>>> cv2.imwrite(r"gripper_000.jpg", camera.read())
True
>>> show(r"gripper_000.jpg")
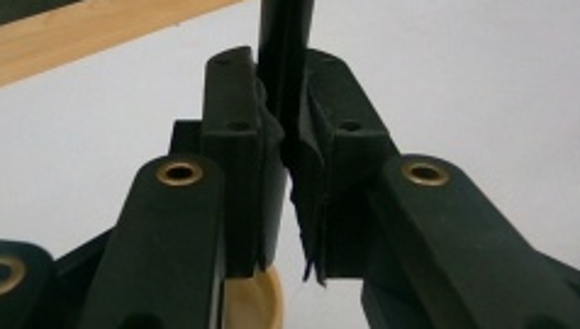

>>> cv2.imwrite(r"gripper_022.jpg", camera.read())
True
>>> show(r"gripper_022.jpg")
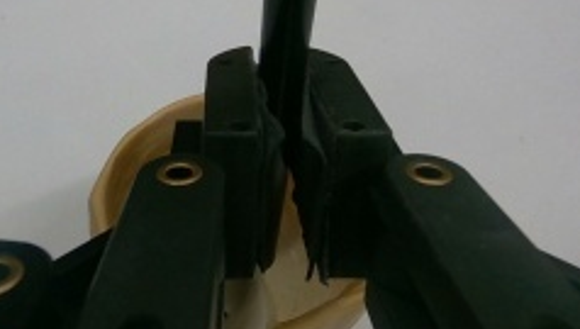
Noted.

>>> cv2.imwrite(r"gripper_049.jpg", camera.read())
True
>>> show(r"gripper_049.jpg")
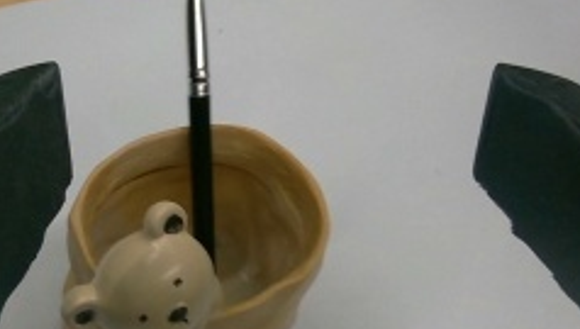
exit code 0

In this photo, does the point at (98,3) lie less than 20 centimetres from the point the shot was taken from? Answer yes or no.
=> No.
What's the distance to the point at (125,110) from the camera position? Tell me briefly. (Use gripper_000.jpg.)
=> About 33.2 centimetres.
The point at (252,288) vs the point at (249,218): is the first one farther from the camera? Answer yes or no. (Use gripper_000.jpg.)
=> Yes.
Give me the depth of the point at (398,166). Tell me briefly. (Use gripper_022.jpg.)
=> 8.0 centimetres from the camera.
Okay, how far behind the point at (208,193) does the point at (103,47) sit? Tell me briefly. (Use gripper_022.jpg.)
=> Estimated 16.6 centimetres.
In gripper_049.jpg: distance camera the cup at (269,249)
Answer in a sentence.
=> That's 20.1 centimetres.
